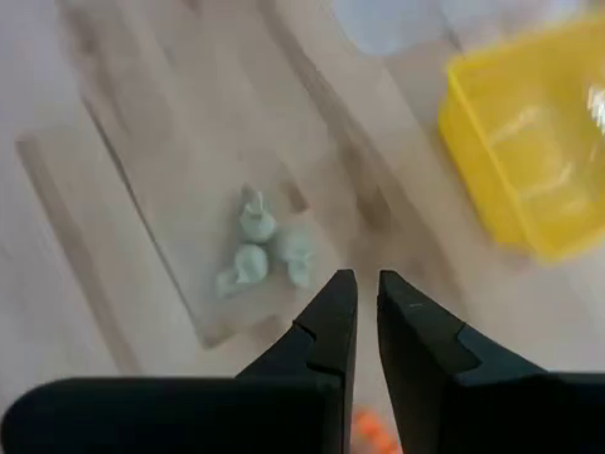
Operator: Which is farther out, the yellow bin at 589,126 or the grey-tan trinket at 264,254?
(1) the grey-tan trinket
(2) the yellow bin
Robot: (2)
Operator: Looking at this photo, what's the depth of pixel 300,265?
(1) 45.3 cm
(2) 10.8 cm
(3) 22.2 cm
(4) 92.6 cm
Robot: (3)
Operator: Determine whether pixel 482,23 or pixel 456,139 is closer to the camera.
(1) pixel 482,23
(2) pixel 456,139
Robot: (2)
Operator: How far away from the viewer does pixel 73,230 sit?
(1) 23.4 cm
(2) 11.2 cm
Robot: (1)
